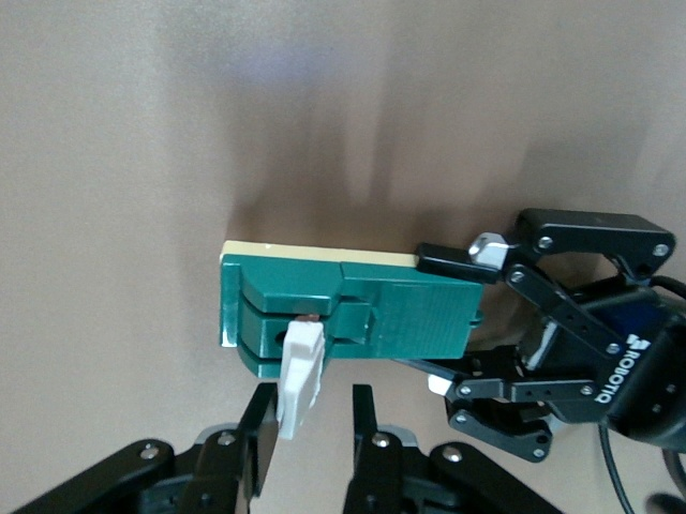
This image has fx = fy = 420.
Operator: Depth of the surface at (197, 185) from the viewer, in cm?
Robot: 17.8 cm
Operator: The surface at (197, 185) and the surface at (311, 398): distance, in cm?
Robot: 10.1 cm
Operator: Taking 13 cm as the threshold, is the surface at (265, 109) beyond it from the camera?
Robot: Yes
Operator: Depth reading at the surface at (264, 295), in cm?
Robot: 15.3 cm
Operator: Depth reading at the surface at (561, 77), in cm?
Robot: 17.9 cm
